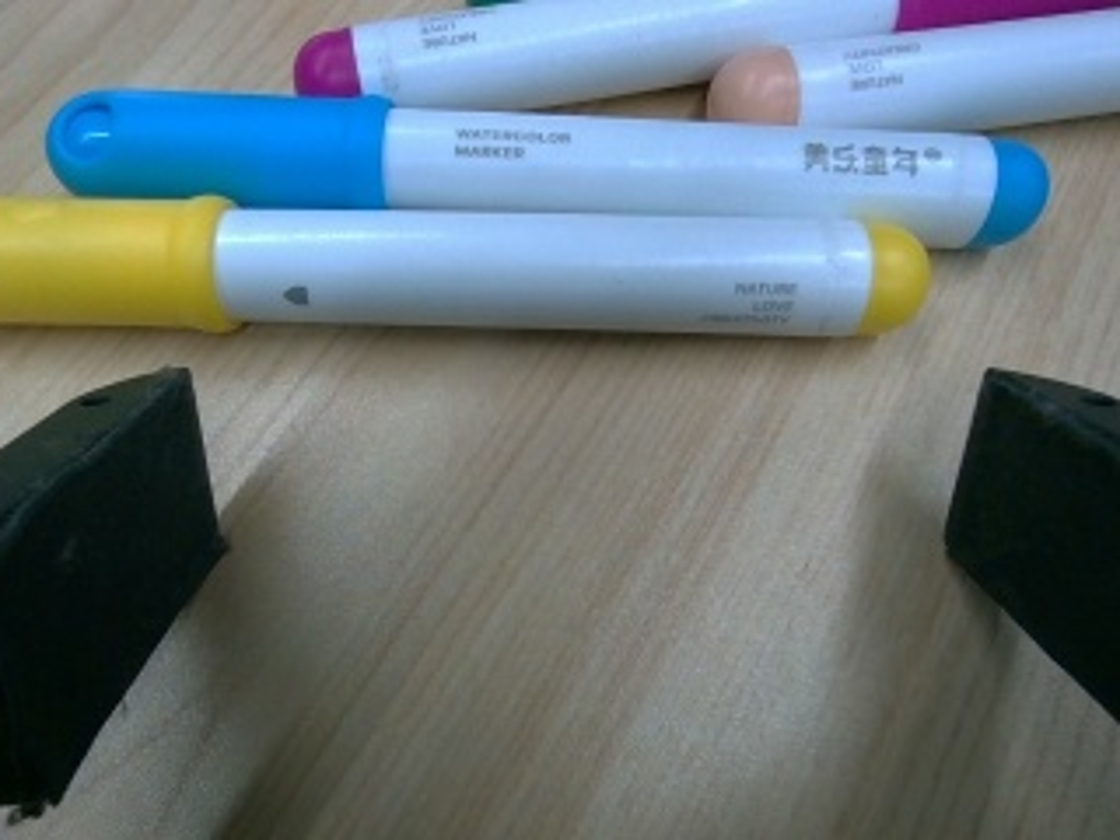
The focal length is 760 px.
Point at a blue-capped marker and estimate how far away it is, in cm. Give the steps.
Location: (141, 145)
Endpoints: (50, 136), (1043, 196)
Span in the image = √((1043 − 50)² + (196 − 136)²) = 995 px
True span ≈ 13.3 cm
Distance from the camera = focal length × true span ÷ span in the image = 760 × 13.3 ÷ 995 = 10.2 cm
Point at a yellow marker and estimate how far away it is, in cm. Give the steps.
Location: (197, 264)
Endpoints: (394, 322), (396, 210)
Span in the image = √((396 − 394)² + (322 − 210)²) = 112 px
True span ≈ 1.4 cm
Distance from the camera = focal length × true span ÷ span in the image = 760 × 1.4 ÷ 112 = 9.5 cm
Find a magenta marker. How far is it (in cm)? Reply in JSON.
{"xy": [523, 54], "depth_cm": 10.9}
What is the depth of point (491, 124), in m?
0.103
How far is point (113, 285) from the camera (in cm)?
9.4
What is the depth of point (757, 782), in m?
0.085
